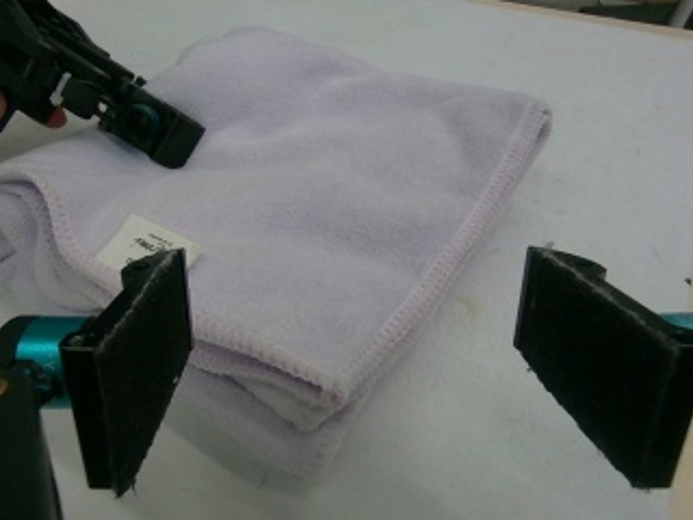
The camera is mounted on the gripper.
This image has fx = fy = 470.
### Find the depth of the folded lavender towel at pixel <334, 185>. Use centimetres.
Measured from the camera, the folded lavender towel at pixel <334, 185> is 19.2 cm away.

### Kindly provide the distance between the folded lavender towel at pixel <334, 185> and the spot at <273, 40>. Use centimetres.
Going straight from the folded lavender towel at pixel <334, 185> to the spot at <273, 40> covers 10.4 cm.

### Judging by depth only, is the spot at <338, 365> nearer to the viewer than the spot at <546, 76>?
yep

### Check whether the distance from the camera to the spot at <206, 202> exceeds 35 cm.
nope

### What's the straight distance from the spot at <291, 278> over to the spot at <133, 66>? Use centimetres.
The Euclidean distance from the spot at <291, 278> to the spot at <133, 66> measures 24.8 cm.

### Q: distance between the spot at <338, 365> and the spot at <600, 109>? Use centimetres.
From the spot at <338, 365> to the spot at <600, 109> it is 24.4 cm.

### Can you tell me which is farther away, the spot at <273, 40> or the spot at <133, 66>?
Between the spot at <273, 40> and the spot at <133, 66>, the object deeper in the scene is the spot at <133, 66>.

